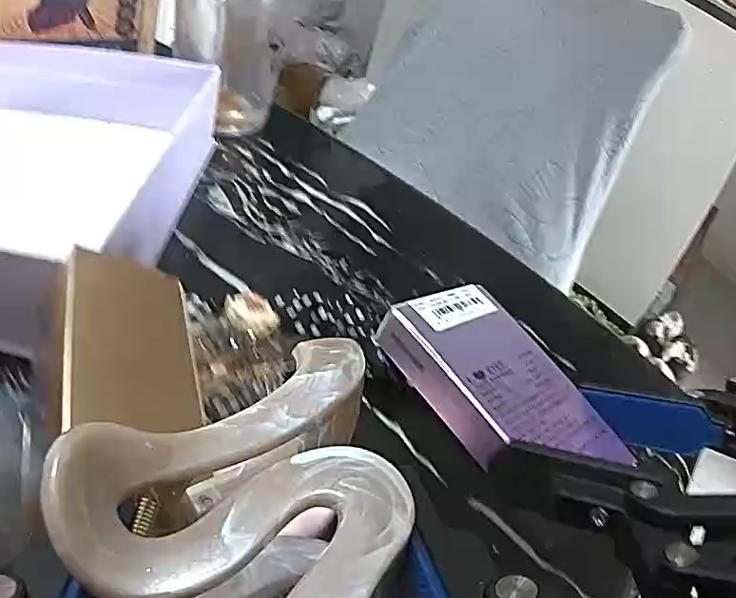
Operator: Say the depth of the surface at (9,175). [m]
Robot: 0.303
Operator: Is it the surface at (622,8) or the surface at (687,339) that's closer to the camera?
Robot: surface at (622,8)
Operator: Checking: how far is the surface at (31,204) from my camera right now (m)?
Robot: 0.288
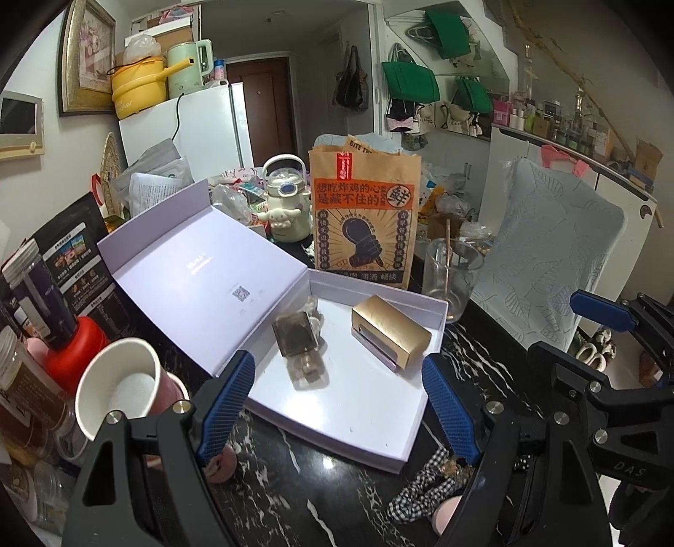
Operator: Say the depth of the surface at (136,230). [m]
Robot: 0.289
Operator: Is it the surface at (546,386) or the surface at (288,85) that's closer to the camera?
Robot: surface at (546,386)
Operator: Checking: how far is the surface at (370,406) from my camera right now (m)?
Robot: 0.281
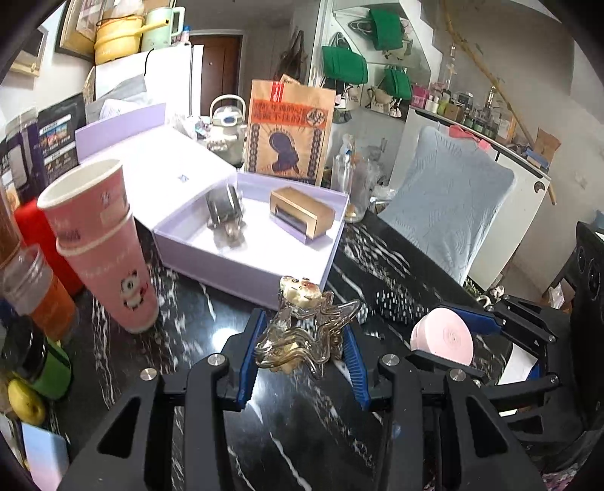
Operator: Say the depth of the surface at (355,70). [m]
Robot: 1.470
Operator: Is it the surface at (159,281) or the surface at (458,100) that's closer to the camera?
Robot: surface at (159,281)
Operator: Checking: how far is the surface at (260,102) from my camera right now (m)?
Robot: 0.337
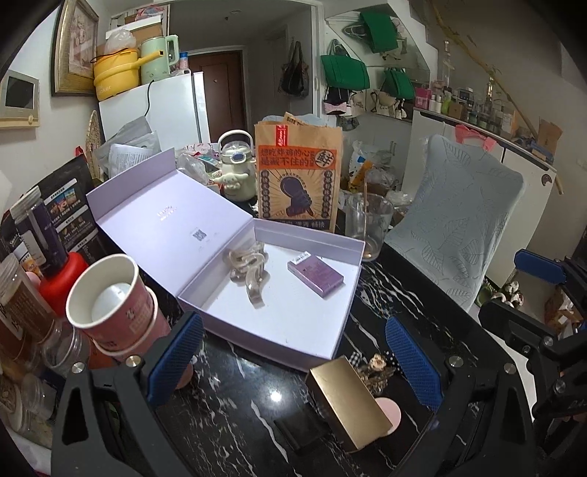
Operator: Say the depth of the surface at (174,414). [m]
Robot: 0.199
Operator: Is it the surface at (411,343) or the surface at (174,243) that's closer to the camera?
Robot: surface at (411,343)
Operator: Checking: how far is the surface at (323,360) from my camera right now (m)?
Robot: 0.223
